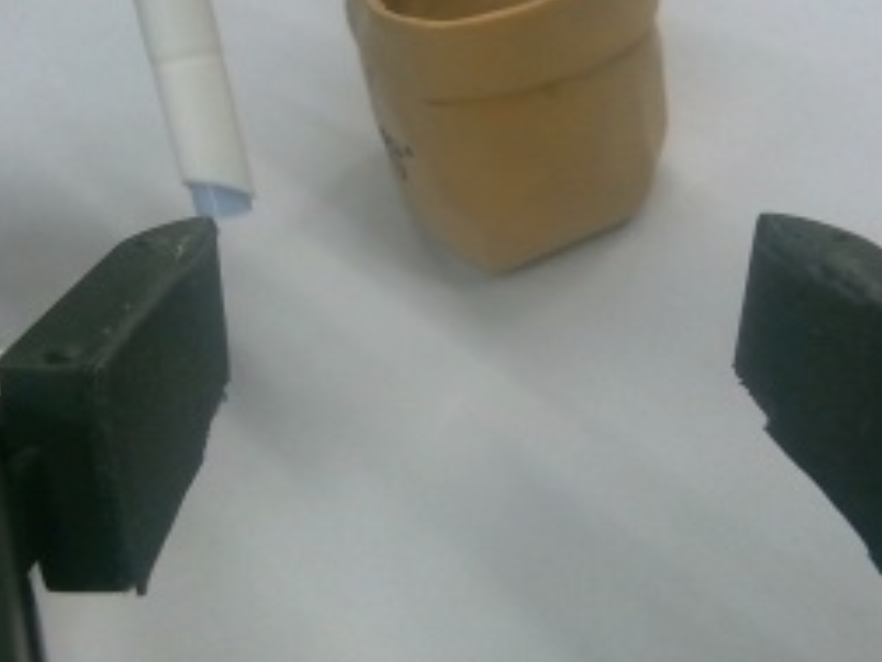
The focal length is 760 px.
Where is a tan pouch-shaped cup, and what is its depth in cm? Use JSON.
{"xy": [509, 50], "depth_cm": 14.6}
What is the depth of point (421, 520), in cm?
16.2
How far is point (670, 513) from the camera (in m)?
0.15
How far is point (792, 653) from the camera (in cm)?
13.2
